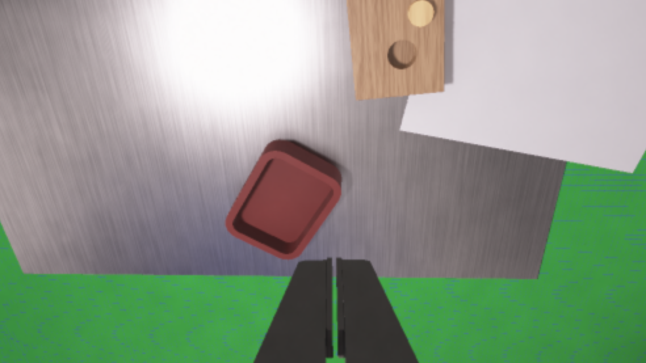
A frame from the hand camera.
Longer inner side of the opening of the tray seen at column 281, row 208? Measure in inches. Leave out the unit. 3.5
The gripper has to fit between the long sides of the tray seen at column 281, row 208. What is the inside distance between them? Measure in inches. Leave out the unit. 2.6
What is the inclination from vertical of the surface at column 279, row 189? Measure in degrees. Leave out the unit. 90
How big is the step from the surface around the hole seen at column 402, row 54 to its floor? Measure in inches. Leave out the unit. 0.5
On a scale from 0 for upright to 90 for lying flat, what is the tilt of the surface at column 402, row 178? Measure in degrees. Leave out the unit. 90
